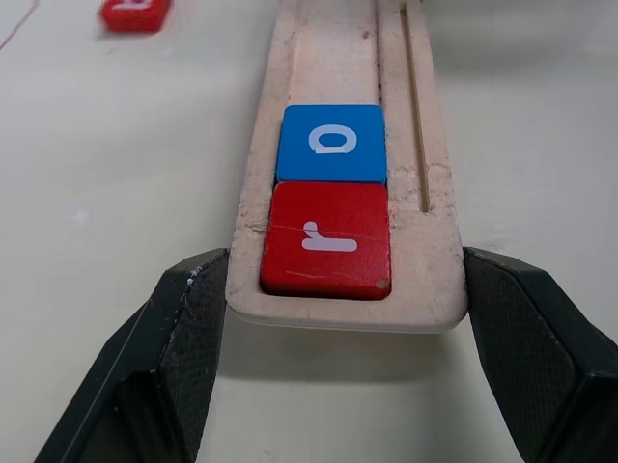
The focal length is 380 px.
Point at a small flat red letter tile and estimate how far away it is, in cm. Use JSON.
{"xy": [136, 14], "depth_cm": 18.1}
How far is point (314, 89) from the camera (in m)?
0.131
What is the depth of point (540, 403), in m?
0.066
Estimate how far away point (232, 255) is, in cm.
9.8
